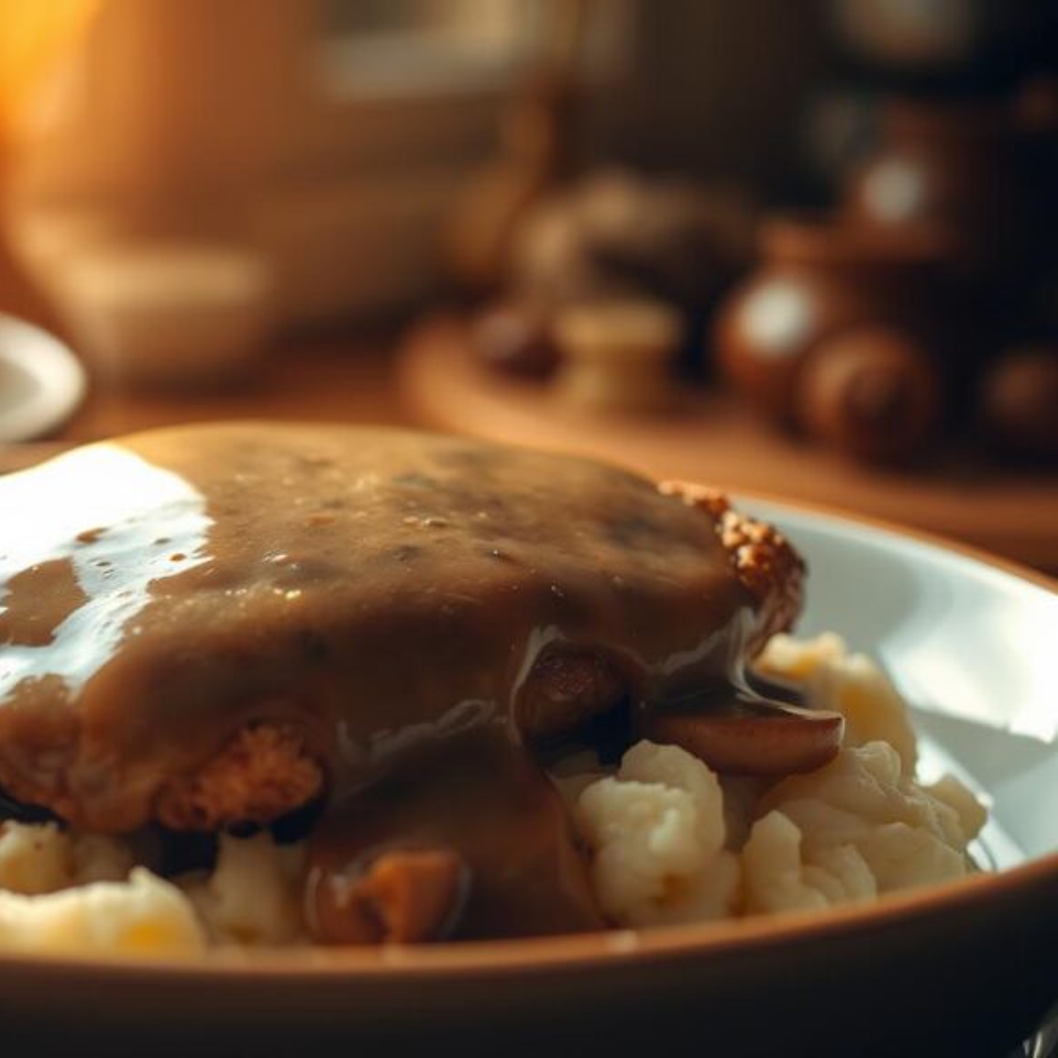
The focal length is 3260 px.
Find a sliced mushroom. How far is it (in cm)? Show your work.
Location: (747, 735)
Endpoints: (635, 726), (838, 742)
Apparent size = √((838 − 635)² + (742 − 726)²) = 204 px
Physical size ≈ 2.4 cm
Distance = focal length × physical size ÷ apparent size = 3260 × 2.4 ÷ 204 = 38.4 cm
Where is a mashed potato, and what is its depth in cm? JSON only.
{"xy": [612, 812], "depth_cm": 36.2}
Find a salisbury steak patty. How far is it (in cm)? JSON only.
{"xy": [212, 628], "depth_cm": 36.3}
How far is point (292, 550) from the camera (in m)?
0.381
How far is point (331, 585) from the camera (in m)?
0.371
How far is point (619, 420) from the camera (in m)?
0.806
